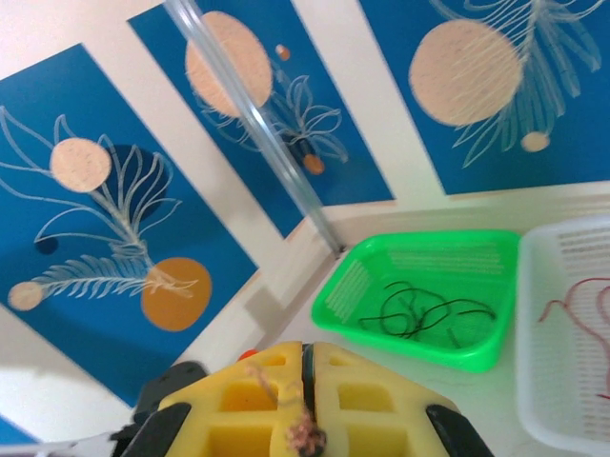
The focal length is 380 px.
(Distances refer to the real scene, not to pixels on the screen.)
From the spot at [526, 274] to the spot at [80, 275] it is 0.769m.
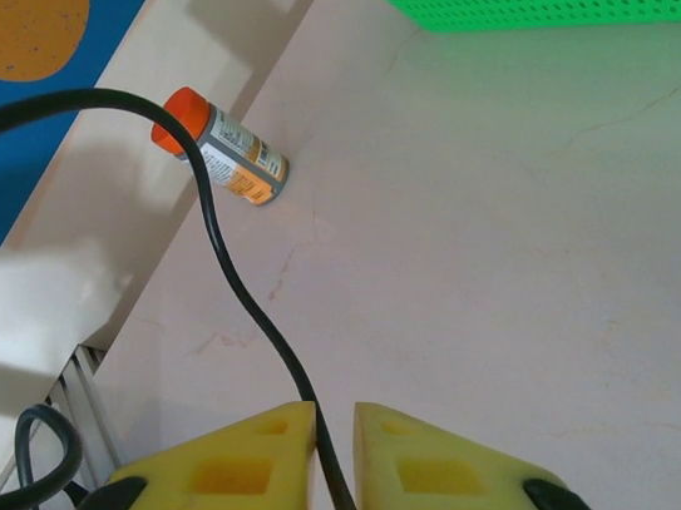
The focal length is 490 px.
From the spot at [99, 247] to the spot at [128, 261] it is 0.038m.
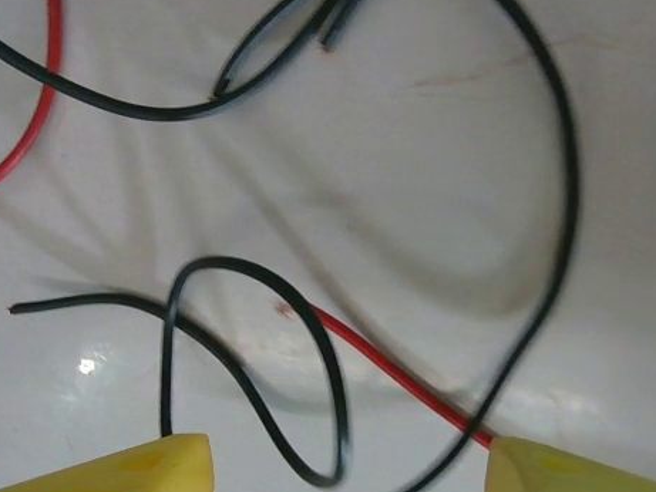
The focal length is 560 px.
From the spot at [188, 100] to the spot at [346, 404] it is 0.088m.
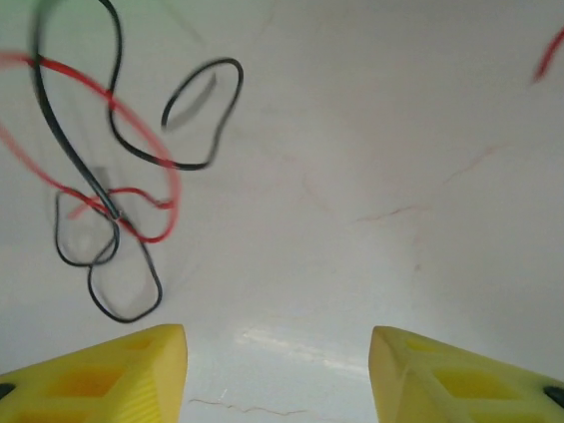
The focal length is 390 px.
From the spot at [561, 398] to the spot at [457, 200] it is 0.172m.
